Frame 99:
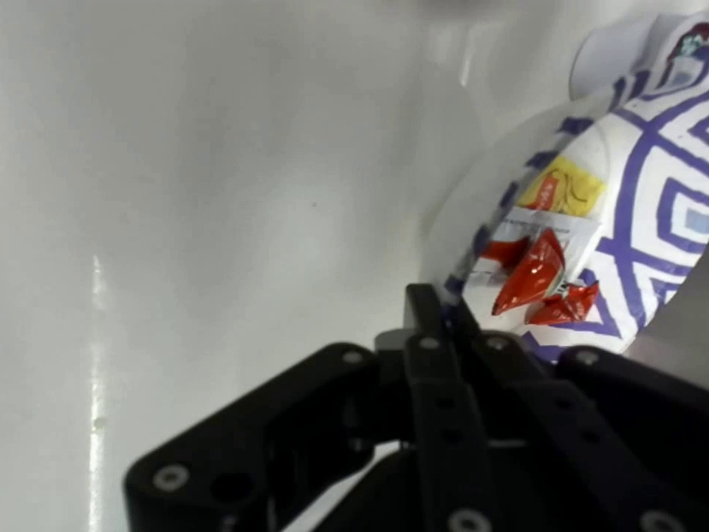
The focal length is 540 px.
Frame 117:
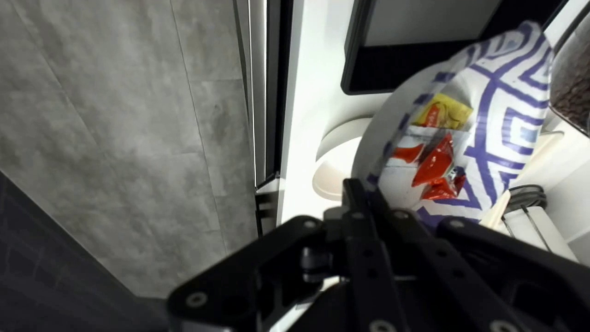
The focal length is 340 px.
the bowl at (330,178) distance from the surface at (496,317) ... 39.5 centimeters
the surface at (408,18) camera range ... 30.1 centimeters
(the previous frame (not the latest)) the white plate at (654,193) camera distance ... 20.0 centimeters
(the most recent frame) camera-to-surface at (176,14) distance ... 113.2 centimeters
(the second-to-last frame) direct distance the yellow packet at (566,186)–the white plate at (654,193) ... 3.6 centimeters
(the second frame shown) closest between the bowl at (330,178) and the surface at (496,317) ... The surface at (496,317)
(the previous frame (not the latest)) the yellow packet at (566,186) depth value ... 19.0 centimeters
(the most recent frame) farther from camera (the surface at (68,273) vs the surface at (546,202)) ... The surface at (68,273)
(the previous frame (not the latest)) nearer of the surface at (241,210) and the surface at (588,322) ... The surface at (241,210)
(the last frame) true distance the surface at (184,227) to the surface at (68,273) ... 110.9 centimeters
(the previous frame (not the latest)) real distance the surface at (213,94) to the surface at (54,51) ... 4.4 centimeters
